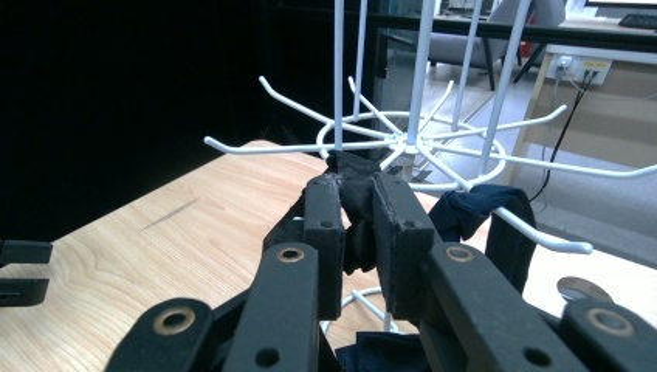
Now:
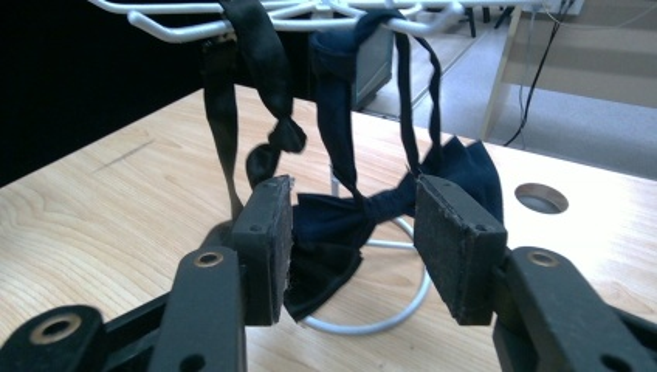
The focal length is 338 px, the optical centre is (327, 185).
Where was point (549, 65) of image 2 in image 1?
[573, 130]
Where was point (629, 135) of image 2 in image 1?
[655, 200]
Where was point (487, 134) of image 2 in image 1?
hidden
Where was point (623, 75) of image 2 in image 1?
[649, 144]
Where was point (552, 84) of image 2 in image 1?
[576, 147]
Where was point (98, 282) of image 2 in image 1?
hidden
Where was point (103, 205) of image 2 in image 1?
[150, 267]
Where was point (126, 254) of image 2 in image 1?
hidden
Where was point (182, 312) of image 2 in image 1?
on the gripper
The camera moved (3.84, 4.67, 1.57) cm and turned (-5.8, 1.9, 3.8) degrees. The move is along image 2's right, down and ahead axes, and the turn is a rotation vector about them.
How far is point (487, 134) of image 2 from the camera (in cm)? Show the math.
In image 1: hidden, so can't triangulate
Depth ≈ 153.6 cm
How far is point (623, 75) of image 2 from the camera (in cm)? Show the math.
In image 1: (649, 144)
Lens distortion: small
Corrected for the turn = (649, 144) rotated by (5.8, -1.9, -3.8) degrees = (630, 90)
Shift in y = 90 - 75 = 15 px
Pixels from centre = 90 - 185 = -95 px
Depth = (focal length × move down - pixels from centre × move ahead) / shift = (338 × 4.67 - (-95) × 1.57) / 15 = (1578.46 - (-149.15)) / 15 = 1727.61 / 15 = 115.2 cm
